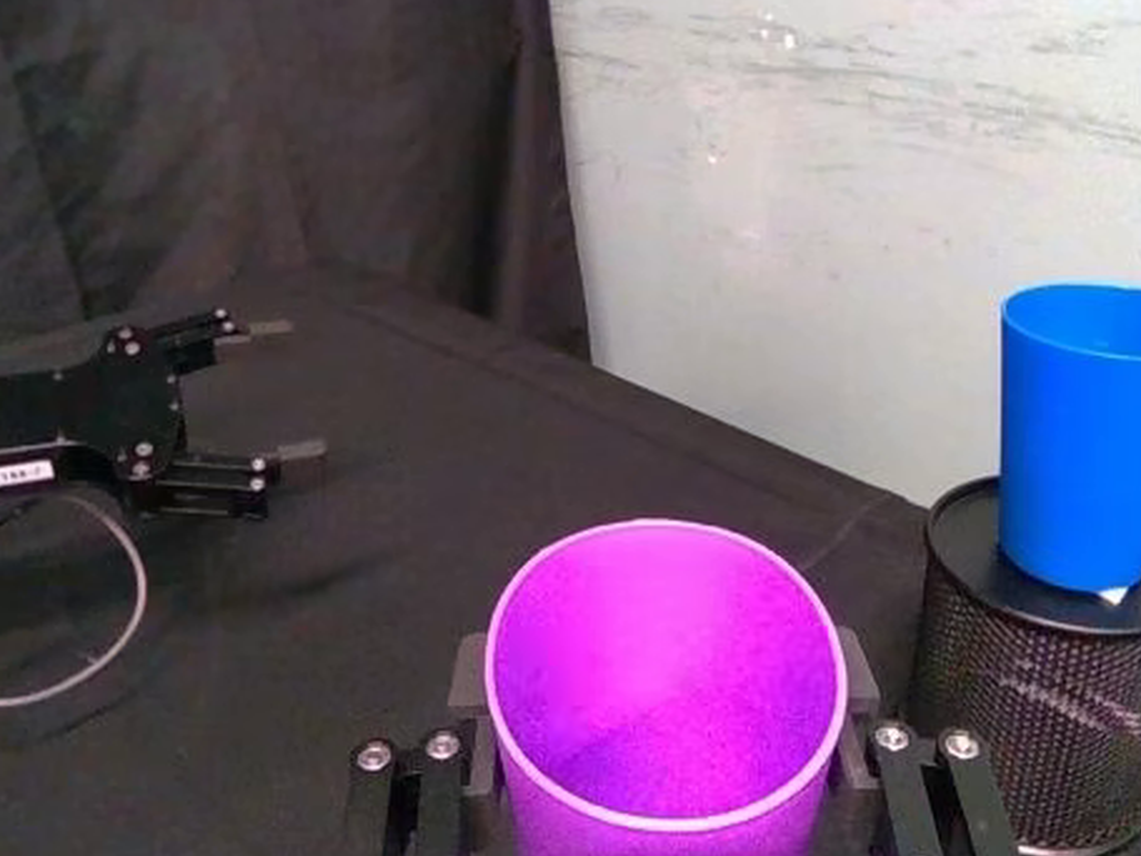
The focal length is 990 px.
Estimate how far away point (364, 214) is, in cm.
92.6
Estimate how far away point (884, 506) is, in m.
0.510
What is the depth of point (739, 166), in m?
0.895
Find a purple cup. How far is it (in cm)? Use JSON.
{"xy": [664, 669], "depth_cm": 17.1}
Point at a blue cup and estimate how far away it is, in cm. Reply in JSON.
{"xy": [1114, 371], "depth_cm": 26.2}
